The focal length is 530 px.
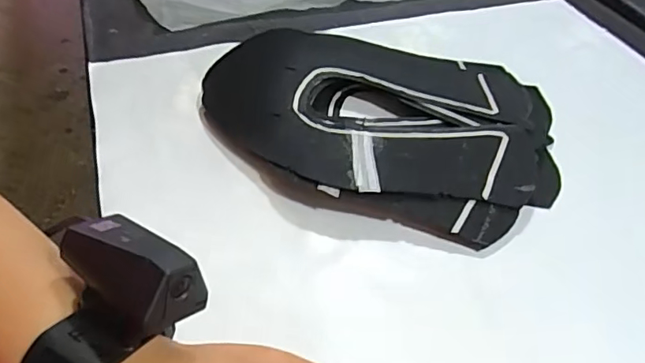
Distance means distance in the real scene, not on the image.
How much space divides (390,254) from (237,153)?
0.440ft

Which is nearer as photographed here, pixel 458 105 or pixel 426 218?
pixel 426 218

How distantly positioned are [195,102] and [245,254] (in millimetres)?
152

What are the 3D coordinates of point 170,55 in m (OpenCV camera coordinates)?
(-0.135, -0.112, 0.468)

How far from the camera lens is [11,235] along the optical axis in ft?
0.840

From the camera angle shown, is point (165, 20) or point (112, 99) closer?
point (112, 99)

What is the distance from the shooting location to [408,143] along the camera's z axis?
1.240 ft

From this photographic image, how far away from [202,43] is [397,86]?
0.189 meters

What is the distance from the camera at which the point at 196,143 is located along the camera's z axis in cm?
39.8

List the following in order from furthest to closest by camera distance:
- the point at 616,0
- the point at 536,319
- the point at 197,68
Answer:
the point at 616,0 → the point at 197,68 → the point at 536,319

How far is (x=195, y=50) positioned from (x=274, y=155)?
16.7 centimetres

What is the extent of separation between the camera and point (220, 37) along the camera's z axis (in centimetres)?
49.4

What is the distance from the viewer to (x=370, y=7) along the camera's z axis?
0.548 m

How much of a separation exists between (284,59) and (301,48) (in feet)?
0.067

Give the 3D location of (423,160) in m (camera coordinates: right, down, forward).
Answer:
(0.070, -0.014, 0.366)

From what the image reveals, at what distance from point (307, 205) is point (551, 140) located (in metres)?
0.211

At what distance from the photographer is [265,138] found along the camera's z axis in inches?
14.96

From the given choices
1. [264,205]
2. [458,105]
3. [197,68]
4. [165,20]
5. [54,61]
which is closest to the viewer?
[264,205]

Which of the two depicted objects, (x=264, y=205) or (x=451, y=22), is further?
(x=451, y=22)

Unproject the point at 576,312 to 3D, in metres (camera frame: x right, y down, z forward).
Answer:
(0.155, 0.080, 0.322)

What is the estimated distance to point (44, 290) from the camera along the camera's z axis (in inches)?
9.32

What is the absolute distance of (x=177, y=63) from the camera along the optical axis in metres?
0.460

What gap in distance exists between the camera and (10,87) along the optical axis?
164.3cm
